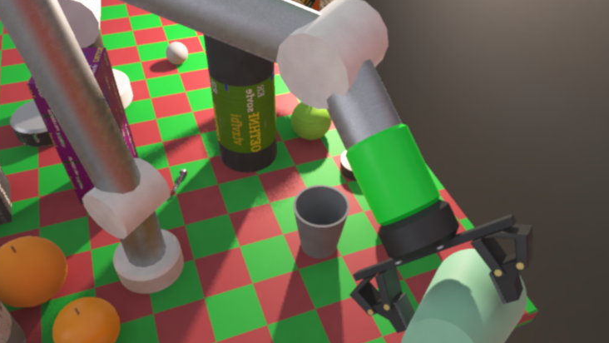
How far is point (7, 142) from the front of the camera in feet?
2.615

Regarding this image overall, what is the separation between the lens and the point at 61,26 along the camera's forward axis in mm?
423

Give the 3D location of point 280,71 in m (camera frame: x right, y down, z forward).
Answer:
(-0.017, -0.073, 0.373)

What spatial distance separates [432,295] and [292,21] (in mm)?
214

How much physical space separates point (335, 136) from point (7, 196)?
1.570ft

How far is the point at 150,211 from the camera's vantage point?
54.0cm

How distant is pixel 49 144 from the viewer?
787 millimetres

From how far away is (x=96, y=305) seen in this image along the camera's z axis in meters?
0.536

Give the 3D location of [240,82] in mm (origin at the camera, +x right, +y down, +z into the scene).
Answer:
(-80, -113, 646)

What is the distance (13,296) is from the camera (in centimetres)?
55.4

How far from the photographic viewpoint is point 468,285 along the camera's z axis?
347 millimetres

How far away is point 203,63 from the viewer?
0.964 meters

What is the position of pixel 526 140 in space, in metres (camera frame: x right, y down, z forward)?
(0.458, -0.065, 1.029)

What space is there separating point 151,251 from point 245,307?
127mm

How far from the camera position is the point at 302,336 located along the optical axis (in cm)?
57.3
